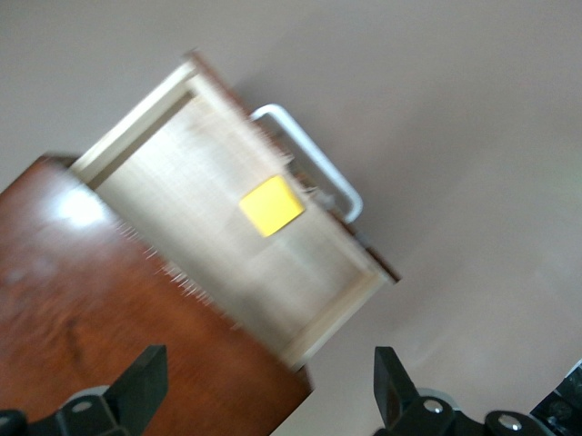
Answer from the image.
Tell me the distance from the viewpoint to the drawer.
A: 404mm
B: 202mm
=> A
30mm of clearance, enough for the yellow block?
A: Yes
B: No
=> B
Depth of the yellow block from the viewer?
A: 182mm
B: 379mm
=> B
For the drawer, is its width over 80mm?
A: Yes
B: No
=> A
I'm curious how long the drawer is.
A: 320mm
B: 174mm
=> A
